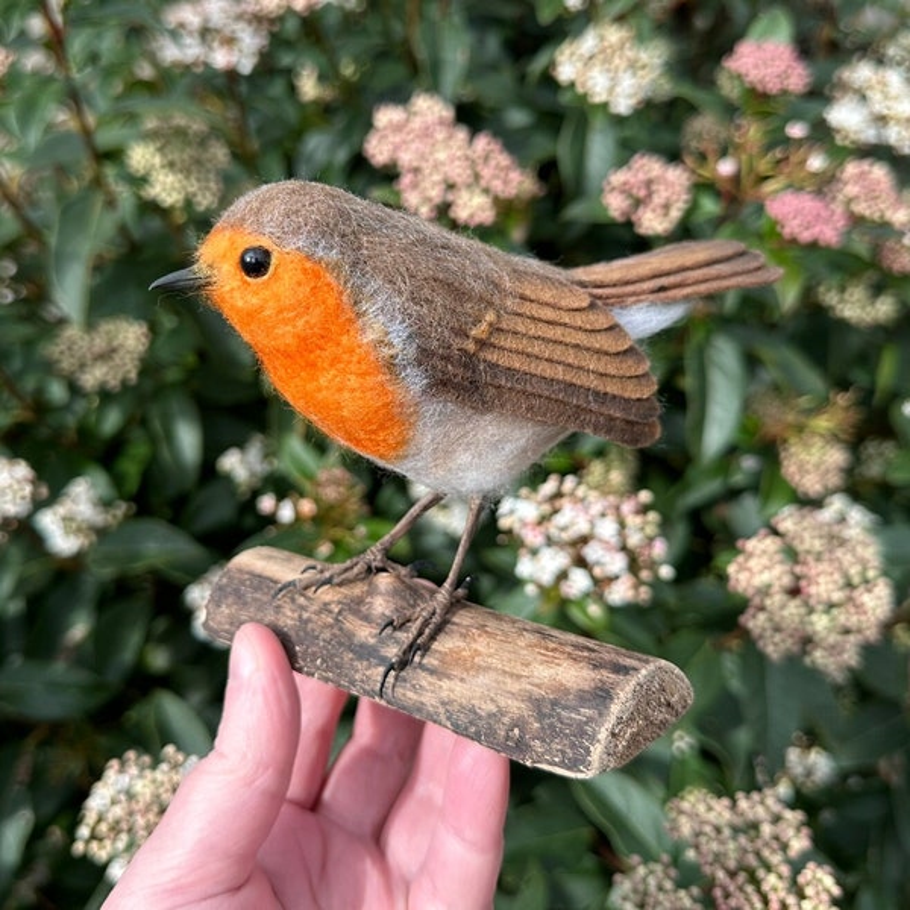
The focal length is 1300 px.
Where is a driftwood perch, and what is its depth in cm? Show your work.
Pixel: (464, 666)
Endpoints: (214, 589), (669, 725)
Apparent span = sqrt((669 - 214)^2 + (725 - 589)^2) = 475 px
Real span: about 12.3 cm
Depth = focal length * real span / apparent span = 1300 * 12.3 / 475 = 33.7 cm
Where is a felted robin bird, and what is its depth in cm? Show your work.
Pixel: (443, 345)
Endpoints: (152, 285), (652, 376)
Apparent span = sqrt((652 - 152)^2 + (376 - 285)^2) = 508 px
Real span: about 12.7 cm
Depth = focal length * real span / apparent span = 1300 * 12.7 / 508 = 32.5 cm
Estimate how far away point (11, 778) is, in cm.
46.4
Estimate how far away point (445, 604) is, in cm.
35.7
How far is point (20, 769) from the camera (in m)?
0.467
